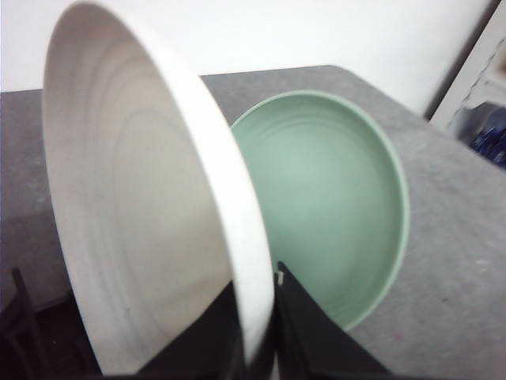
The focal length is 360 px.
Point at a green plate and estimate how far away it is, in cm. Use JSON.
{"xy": [324, 165], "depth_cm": 30.6}
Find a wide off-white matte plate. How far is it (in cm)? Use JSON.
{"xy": [156, 211], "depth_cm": 18.0}
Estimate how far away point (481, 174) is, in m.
0.67
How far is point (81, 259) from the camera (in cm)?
23.2
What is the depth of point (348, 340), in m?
0.08
